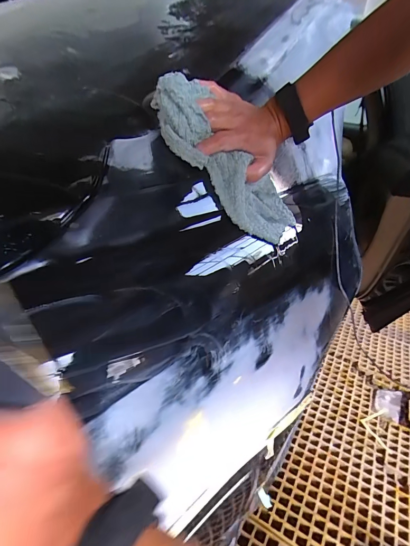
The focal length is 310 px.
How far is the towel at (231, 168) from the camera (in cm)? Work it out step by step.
Edges: (159, 77), (277, 244)
Actual span: about 26.5 cm
Span in pixels = sqrt((277 - 159)^2 + (244 - 77)^2) = 204 px
Distance = focal length * actual span / span in pixels = 310 * 26.5 / 204 = 40.3 cm
